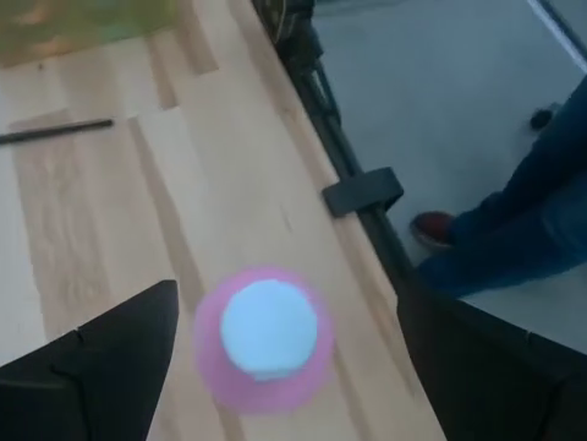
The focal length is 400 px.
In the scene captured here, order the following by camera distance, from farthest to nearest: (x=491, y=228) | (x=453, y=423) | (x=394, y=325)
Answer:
(x=491, y=228), (x=394, y=325), (x=453, y=423)

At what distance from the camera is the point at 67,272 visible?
26.1cm

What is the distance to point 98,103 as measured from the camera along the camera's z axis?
314 millimetres

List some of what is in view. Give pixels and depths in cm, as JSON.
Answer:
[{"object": "pink paint bottle", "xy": [267, 331], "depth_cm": 10.8}]

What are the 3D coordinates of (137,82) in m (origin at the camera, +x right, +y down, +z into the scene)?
(-0.133, -0.117, 0.326)

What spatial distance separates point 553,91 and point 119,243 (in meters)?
1.69

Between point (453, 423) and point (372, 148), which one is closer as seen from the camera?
point (453, 423)

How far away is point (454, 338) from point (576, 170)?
846mm

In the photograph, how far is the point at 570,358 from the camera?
70 mm

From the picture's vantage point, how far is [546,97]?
1.49 m

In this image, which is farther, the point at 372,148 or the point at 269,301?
the point at 372,148

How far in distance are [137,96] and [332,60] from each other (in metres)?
1.18

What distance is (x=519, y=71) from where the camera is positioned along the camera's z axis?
150.9 centimetres

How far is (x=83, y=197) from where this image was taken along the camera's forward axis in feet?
0.93

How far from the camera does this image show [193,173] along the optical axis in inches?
11.91

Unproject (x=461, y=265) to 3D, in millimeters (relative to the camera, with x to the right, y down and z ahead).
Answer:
(403, 108, 988)

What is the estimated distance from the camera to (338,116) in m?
0.34

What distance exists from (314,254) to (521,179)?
79.2cm
